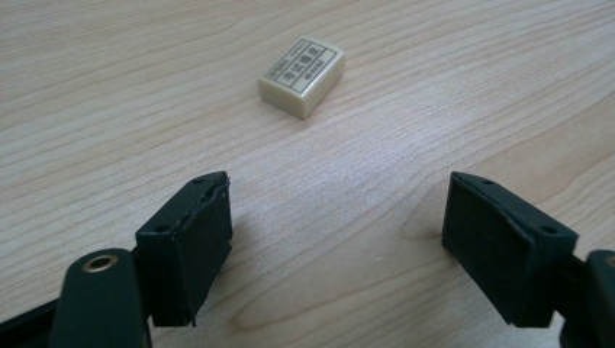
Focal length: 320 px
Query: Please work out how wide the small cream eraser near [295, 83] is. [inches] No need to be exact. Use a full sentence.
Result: The small cream eraser near [295, 83] has a width of 1 in.
